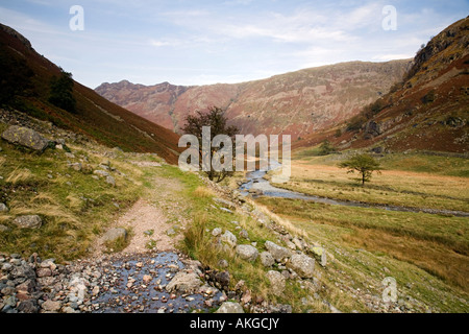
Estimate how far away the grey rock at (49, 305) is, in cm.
377.1
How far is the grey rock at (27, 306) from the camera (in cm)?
351.7
